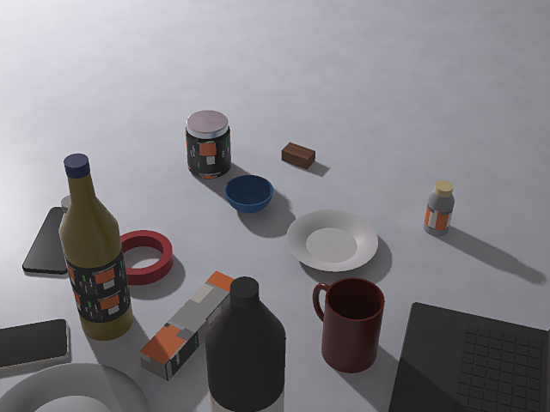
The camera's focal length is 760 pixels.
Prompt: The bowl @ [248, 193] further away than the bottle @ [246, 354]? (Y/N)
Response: Y

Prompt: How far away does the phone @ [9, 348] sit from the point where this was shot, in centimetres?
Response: 109.8 cm

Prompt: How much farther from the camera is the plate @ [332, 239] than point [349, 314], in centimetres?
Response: 17.1 cm

